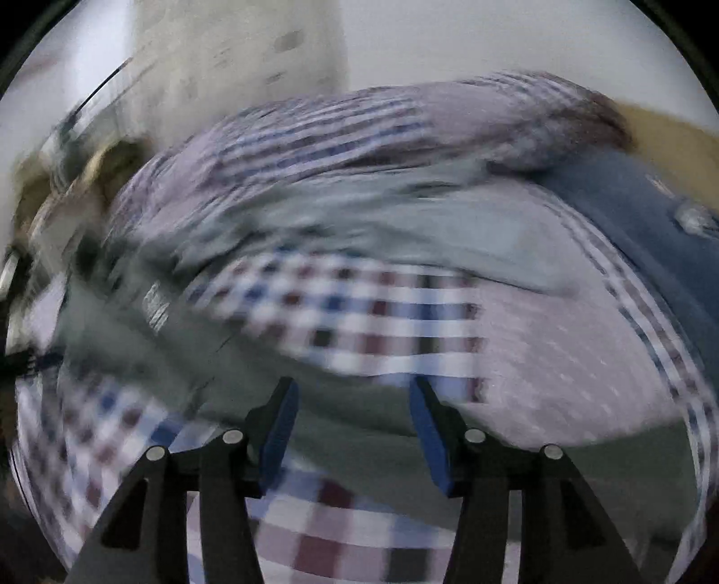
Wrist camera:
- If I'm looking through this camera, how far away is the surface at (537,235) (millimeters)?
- It's roughly 368 millimeters from the lens.
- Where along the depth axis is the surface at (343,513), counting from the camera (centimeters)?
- I'd estimate 13.8 centimeters.
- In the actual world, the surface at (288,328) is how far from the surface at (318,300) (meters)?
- The distance is about 0.050 meters.
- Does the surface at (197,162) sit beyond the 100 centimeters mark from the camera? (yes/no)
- no
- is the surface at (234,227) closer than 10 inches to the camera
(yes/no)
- no
